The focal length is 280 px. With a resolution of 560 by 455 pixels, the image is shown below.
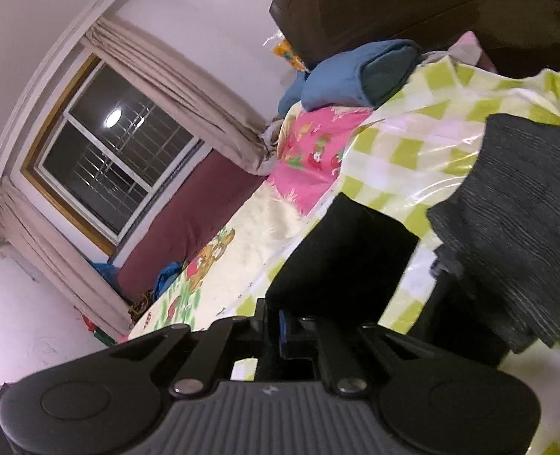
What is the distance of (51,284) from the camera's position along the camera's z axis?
6.948 ft

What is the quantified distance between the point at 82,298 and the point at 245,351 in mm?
2777

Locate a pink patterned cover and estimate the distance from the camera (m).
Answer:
[311,153], 0.677 m

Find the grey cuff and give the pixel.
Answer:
(511, 227)

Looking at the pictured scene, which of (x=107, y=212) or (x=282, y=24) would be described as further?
(x=107, y=212)

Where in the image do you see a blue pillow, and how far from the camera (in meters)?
(355,70), 0.462 meters

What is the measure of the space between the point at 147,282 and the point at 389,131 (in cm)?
226.2

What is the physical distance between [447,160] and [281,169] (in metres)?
0.593

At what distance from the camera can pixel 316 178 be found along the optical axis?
661 mm

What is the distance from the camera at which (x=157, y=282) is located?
6.143ft

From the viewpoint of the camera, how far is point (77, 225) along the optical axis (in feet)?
7.052

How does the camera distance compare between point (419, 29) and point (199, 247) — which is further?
point (199, 247)

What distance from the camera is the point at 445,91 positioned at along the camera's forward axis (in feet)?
1.256

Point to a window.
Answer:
(114,153)

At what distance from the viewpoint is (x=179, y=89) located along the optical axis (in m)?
1.819

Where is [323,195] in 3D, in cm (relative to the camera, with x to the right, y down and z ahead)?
(9.5, -6.9, 60.3)

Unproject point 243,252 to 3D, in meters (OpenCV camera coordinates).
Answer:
(-0.103, 0.069, 0.777)

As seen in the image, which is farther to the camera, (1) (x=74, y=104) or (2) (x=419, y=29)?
(1) (x=74, y=104)

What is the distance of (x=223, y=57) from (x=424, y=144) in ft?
6.690

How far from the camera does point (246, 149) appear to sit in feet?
6.504

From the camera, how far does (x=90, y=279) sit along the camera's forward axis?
210.1cm
